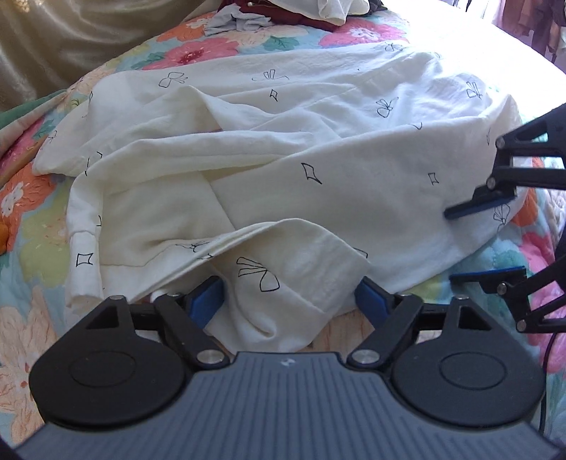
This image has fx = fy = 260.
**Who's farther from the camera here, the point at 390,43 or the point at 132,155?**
The farther one is the point at 390,43.

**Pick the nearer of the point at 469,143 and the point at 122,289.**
Pretty sure it's the point at 122,289.

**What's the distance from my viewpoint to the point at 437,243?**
That's 0.157m.

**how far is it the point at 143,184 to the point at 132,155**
Somewhere around 0.020m.

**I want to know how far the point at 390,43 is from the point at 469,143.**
approx 0.173m

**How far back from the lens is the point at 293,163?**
That's 0.144m.

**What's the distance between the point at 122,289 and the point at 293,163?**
Roughly 0.124m.

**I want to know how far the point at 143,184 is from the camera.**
It's 0.145m away.

